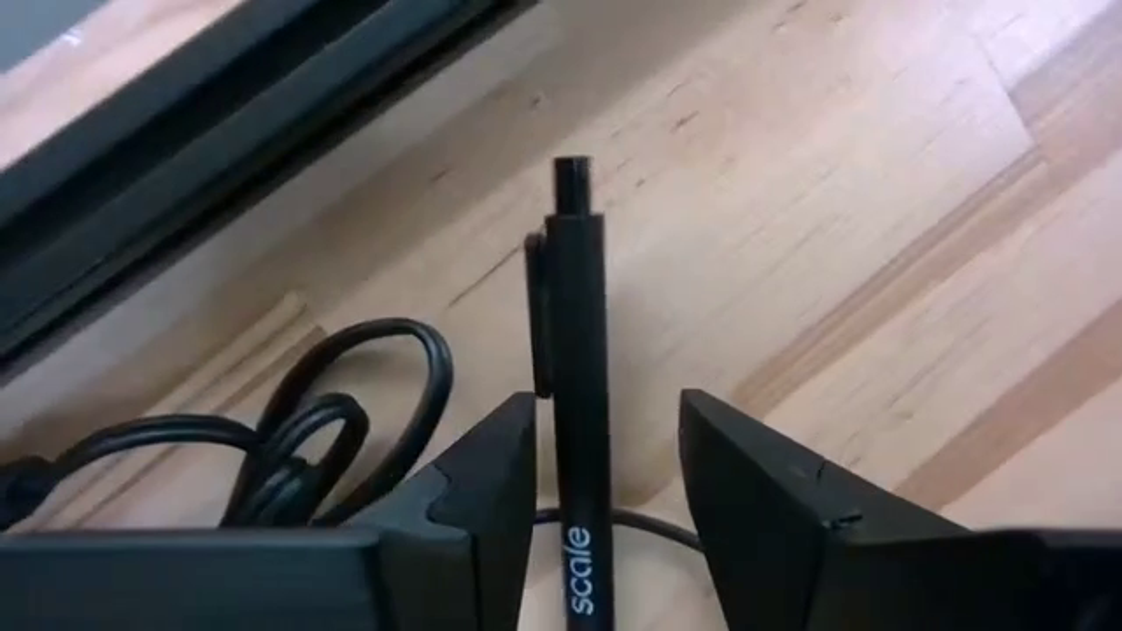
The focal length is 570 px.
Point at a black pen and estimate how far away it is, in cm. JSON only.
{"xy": [563, 248], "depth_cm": 9.6}
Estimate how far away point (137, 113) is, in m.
0.09
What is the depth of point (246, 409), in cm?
10.4
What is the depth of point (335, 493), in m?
0.11
